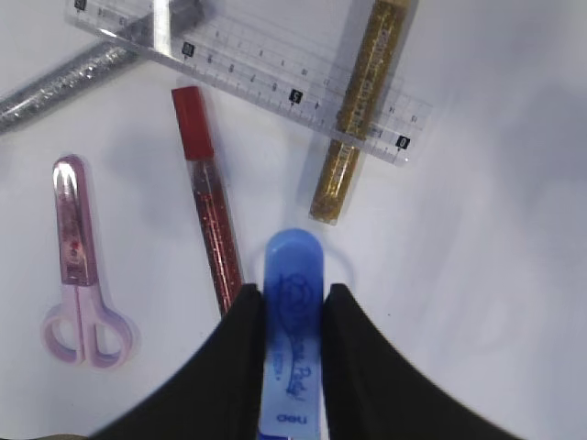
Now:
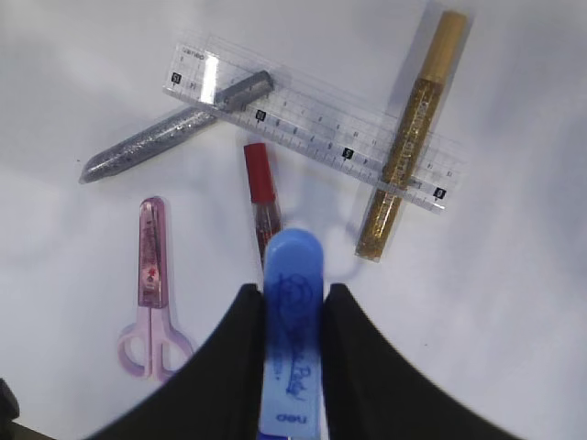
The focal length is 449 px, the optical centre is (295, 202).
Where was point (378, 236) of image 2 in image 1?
[334, 196]
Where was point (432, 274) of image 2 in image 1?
[395, 235]
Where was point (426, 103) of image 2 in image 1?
[386, 31]
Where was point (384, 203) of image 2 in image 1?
[340, 155]
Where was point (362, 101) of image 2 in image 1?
[312, 31]
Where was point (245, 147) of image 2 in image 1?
[173, 91]
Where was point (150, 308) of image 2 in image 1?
[77, 286]
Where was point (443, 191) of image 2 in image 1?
[407, 139]
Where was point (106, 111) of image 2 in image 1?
[2, 50]
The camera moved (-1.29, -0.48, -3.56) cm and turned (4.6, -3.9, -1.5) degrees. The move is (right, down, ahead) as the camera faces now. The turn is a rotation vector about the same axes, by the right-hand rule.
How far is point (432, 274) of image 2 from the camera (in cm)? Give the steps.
Match in image 1: (395, 235)
Lens distortion: small
Without the rotation = (395, 235) rotated by (-4.6, 3.9, 1.5) degrees = (427, 276)
Parallax in x = 427 - 432 = -5 px, too small to triangulate
Estimated depth: about 25.0 cm
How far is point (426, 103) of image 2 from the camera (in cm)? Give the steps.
Match in image 1: (386, 31)
Lens distortion: small
Without the rotation = (386, 31) rotated by (-4.6, 3.9, 1.5) degrees = (419, 72)
Parallax in y = 72 - 103 = -31 px
Pixels from centre = 72 - 202 = -130 px
Depth = (focal length * move down - pixels from centre * move ahead) / parallax = (449 * (-0.48) - (-130) * (-3.56)) / (-31) = (-215.52 - 462.8) / (-31) = -678.32 / (-31) = 21.9 cm
